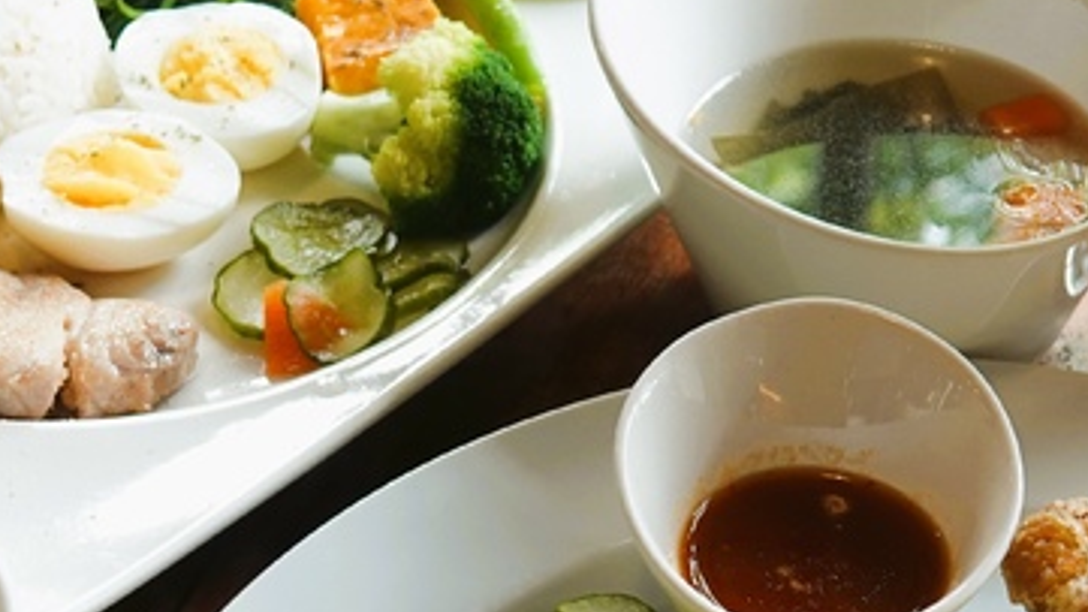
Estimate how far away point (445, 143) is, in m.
0.500
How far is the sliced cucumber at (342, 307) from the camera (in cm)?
48.0
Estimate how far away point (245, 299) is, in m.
0.490
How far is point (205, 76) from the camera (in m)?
0.531
